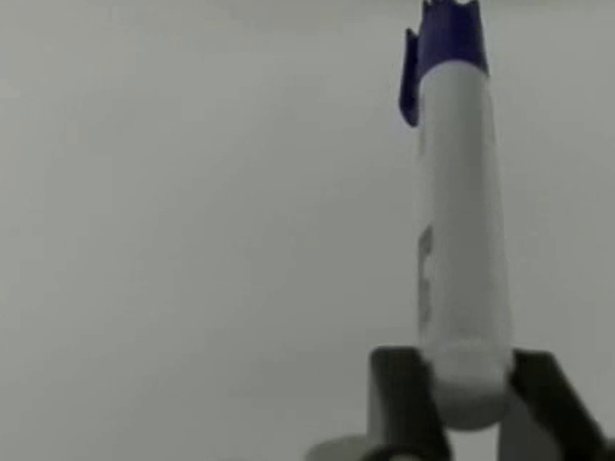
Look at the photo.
[INFO] camera depth of the spot at (113, 291) (inches): 16.6
[INFO] 3D distance between the spot at (244, 208) and the spot at (353, 345) (inches): 2.8
[INFO] depth to the spot at (113, 330) (inches): 16.8
[INFO] which farther the spot at (435, 189) or the spot at (244, 208): spot at (244, 208)
[INFO] camera range to the spot at (612, 316) (inches): 16.5
[INFO] d(the spot at (435, 189), the spot at (576, 176)) (inches): 8.7
[INFO] lens-to-spot at (576, 176) distance (inches): 15.8
[INFO] the spot at (353, 345) range from camera (inches): 16.8
